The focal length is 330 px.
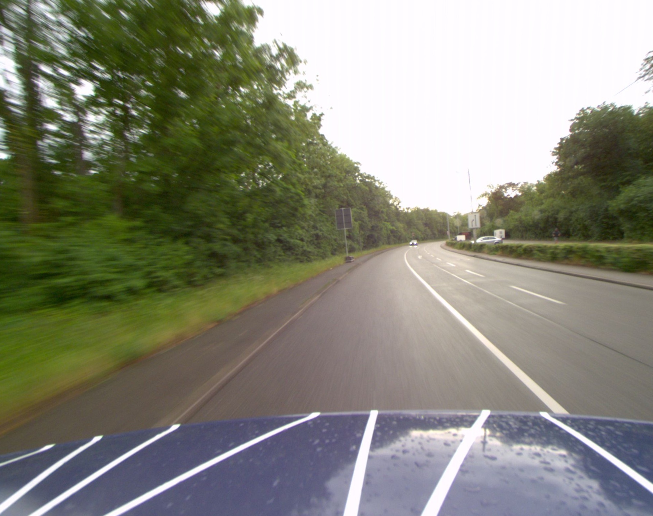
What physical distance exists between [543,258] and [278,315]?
1598cm

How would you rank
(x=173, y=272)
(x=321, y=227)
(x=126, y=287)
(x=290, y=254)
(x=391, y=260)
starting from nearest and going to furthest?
(x=126, y=287) < (x=173, y=272) < (x=290, y=254) < (x=391, y=260) < (x=321, y=227)

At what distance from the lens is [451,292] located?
10.0m

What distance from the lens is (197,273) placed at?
1184cm

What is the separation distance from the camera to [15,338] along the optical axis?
6.08 m

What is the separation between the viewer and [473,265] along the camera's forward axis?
61.2ft

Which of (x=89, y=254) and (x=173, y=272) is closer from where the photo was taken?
(x=89, y=254)

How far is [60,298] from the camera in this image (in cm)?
769

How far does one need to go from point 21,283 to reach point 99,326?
1.56 meters

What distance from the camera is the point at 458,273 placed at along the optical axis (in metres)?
15.3

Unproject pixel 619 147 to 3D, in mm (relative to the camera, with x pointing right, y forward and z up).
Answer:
(30591, 29835, 11447)

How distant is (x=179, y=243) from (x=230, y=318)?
5.19m

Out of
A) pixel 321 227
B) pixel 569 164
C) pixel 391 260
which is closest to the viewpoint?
pixel 391 260

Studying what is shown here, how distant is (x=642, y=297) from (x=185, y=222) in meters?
14.2

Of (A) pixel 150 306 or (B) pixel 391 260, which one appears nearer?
(A) pixel 150 306

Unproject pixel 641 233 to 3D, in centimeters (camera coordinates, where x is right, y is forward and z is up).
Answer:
(2705, 2458, 201)

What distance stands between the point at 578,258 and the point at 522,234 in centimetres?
6399

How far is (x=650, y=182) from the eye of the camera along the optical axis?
81.4 ft

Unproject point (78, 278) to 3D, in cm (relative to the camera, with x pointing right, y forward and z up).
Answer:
(-503, 775, -41)

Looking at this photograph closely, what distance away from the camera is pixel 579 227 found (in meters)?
41.4

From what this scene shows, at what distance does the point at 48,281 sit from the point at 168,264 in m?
2.59

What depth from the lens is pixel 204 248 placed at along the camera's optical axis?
11957mm

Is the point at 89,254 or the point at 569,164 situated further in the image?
the point at 569,164
